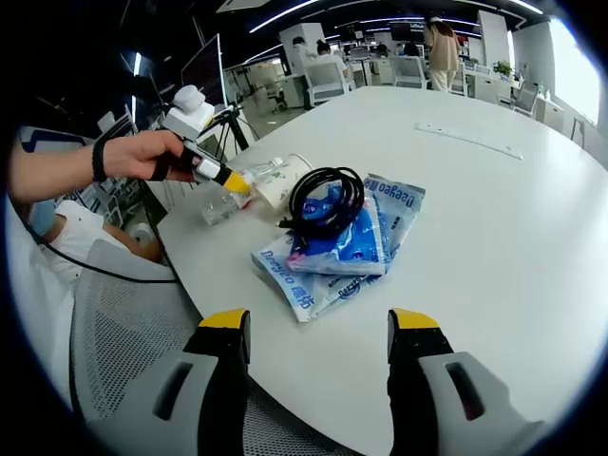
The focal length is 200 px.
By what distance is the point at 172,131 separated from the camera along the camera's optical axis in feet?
0.700

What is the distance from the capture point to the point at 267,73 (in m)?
3.798

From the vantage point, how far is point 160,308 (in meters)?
0.195

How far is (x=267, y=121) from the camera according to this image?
3599mm

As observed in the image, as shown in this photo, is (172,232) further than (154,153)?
Yes

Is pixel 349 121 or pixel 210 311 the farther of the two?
pixel 349 121

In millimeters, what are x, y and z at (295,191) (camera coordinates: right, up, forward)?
(-24, 42, 278)

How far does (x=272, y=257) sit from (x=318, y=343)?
11.3cm

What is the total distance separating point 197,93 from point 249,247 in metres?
0.240

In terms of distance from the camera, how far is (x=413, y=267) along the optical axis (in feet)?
0.633

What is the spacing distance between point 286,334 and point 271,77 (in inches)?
205.38

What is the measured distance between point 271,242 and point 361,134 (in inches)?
13.73

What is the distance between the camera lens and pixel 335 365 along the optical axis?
0.145m

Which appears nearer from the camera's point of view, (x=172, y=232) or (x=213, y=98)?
(x=172, y=232)

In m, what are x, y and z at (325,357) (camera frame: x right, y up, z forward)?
(0.011, -0.125, 0.153)

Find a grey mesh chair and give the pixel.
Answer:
(123, 351)

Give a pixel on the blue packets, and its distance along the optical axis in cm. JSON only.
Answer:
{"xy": [343, 247], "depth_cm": 18.2}

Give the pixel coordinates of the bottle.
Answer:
(224, 199)

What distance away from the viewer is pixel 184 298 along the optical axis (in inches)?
9.82

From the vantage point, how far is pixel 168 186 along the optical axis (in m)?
1.427
